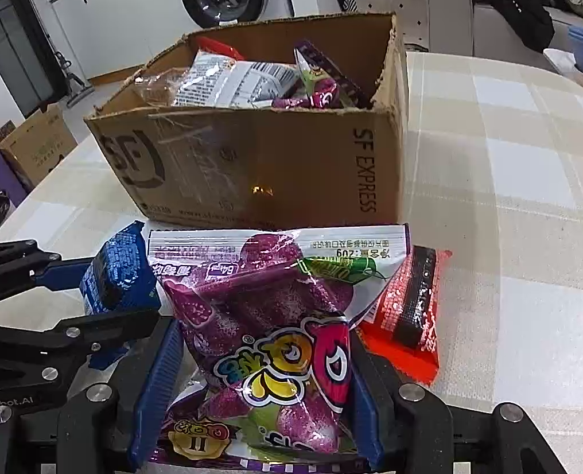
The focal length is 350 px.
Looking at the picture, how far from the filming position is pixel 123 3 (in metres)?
1.96

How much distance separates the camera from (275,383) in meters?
0.10

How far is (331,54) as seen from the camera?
29.8 cm

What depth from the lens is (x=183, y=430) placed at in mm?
96

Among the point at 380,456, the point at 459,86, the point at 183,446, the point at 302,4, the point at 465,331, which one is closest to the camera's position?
the point at 380,456

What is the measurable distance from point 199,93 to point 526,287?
254 mm

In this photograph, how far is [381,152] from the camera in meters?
0.17

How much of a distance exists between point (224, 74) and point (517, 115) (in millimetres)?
329

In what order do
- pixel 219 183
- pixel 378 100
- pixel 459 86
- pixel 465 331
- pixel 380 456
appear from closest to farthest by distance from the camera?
1. pixel 380 456
2. pixel 378 100
3. pixel 465 331
4. pixel 219 183
5. pixel 459 86

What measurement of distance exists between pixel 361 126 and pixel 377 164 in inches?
0.96

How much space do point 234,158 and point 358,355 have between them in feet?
0.48

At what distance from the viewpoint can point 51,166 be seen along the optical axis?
1.48 m

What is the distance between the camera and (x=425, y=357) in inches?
6.59

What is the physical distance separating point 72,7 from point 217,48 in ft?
9.94

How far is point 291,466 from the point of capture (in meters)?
0.09

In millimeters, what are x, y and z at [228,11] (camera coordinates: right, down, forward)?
(-366, -1453, 1908)

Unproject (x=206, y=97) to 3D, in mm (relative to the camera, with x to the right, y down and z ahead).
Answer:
(-54, -93, 215)

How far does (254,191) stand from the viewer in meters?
0.22

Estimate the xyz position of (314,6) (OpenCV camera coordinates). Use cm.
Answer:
(17.6, -141.6, 183.3)

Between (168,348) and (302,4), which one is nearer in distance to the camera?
(168,348)

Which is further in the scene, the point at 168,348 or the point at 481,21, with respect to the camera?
the point at 481,21

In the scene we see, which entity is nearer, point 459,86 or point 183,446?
point 183,446

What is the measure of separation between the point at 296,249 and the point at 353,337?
3.2 centimetres
